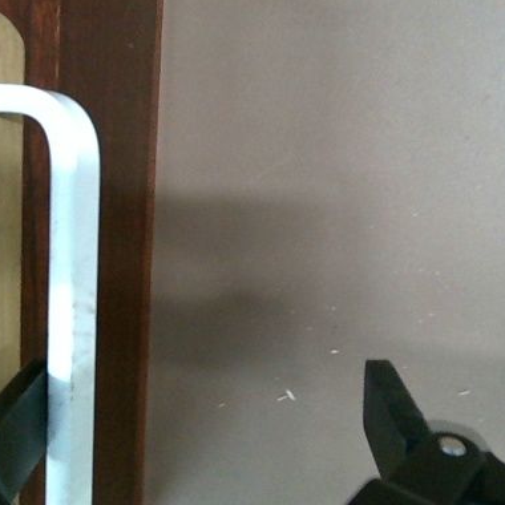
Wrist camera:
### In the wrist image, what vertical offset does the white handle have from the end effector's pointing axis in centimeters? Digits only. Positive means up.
8.0

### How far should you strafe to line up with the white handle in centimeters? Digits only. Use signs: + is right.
-3.3

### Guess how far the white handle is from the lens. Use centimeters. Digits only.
12.9

